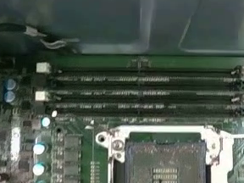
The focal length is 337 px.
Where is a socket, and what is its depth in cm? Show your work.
Position in the image: (164, 174)
Edge pixels: (126, 177), (204, 177)
Size in pixels = 204 - 126 = 78 px
Real size: about 5.7 cm
Distance from the camera = focal length * real size / size in pixels = 337 * 5.7 / 78 = 24.6 cm
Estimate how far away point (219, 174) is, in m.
0.244
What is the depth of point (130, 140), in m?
0.251
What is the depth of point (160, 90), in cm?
25.3
